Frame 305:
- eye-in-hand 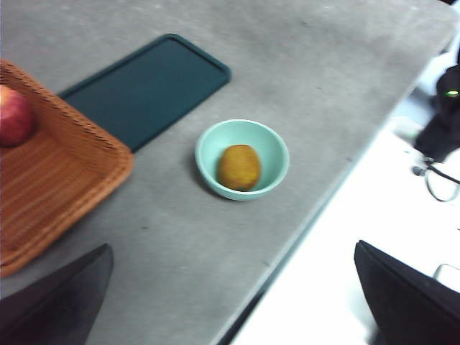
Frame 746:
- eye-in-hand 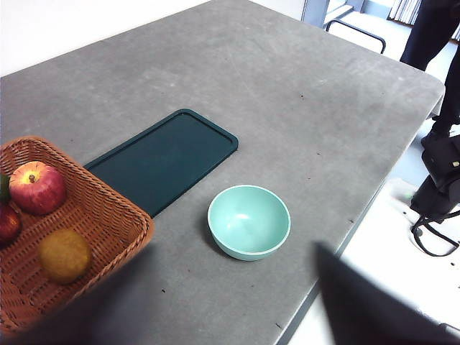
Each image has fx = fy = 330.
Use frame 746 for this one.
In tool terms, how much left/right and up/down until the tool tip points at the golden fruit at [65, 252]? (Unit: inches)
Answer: 8.4 left / 6.5 down
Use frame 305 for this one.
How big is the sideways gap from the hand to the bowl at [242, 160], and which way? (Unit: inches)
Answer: 0.3 right
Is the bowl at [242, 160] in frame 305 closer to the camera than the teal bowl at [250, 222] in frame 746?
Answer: Yes
